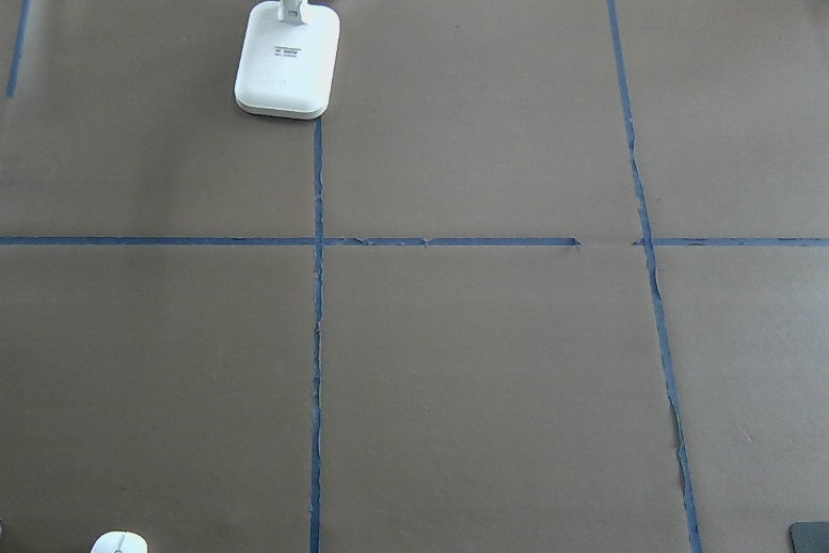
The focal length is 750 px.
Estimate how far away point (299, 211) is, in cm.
91.2
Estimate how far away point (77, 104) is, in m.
0.972
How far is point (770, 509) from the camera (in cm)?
79.3
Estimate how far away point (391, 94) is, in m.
0.979
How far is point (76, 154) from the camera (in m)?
0.936
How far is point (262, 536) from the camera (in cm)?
77.7
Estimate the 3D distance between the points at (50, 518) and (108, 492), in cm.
6.4
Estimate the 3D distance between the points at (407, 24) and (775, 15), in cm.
50.7
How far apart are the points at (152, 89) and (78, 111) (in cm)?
9.9
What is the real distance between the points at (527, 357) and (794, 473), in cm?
30.5
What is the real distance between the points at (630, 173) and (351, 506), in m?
0.540
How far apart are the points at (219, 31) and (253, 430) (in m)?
0.555
